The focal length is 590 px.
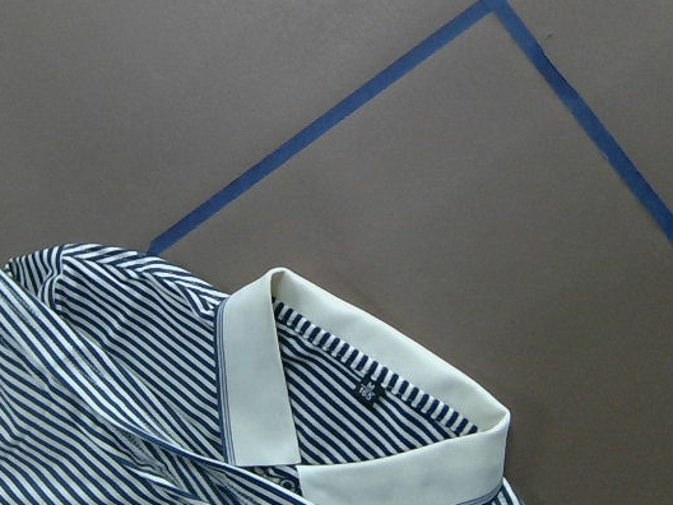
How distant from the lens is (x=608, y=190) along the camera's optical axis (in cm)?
34.0

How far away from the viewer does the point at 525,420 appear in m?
0.339

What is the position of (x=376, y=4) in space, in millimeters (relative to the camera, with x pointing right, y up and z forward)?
(24, 152, 361)

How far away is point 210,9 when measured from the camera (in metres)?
0.373

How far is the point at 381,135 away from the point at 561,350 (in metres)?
0.161

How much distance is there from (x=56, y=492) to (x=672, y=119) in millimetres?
399

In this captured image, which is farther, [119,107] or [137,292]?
[119,107]

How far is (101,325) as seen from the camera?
343mm

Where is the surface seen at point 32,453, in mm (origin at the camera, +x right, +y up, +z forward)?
(-170, -113, 324)

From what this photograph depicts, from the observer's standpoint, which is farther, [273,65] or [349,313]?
[273,65]

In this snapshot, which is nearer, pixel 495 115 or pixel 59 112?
pixel 495 115

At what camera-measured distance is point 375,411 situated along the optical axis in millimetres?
330

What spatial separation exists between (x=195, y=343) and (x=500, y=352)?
174 millimetres

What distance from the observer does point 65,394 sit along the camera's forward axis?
0.324 metres

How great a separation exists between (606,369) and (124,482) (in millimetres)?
271

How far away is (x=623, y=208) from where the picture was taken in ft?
1.111

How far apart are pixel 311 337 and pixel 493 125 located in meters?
0.163

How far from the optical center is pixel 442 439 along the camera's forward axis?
0.324m

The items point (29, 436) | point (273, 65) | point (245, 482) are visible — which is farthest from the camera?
point (273, 65)

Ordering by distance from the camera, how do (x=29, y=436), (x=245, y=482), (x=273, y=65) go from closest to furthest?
(x=245, y=482) < (x=29, y=436) < (x=273, y=65)

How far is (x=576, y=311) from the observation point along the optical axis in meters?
0.339

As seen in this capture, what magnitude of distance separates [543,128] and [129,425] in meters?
0.286

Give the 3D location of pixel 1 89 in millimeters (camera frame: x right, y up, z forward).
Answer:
(-225, 110, 387)
